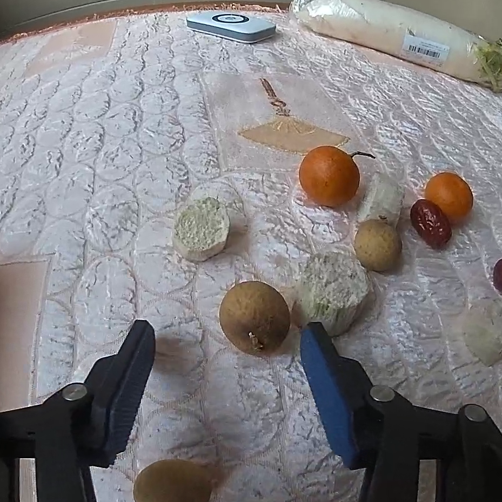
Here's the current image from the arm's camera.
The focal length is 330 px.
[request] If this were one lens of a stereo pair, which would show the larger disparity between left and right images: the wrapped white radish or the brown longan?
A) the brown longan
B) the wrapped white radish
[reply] A) the brown longan
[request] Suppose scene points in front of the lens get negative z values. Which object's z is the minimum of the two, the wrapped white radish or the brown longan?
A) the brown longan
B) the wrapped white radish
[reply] B) the wrapped white radish
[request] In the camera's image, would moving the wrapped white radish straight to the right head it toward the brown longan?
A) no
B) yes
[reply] A) no
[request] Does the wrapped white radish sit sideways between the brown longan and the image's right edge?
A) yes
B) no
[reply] A) yes
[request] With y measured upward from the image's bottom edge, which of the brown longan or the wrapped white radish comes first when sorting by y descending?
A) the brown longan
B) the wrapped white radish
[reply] B) the wrapped white radish
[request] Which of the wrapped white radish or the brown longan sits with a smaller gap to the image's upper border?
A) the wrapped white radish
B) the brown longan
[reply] A) the wrapped white radish
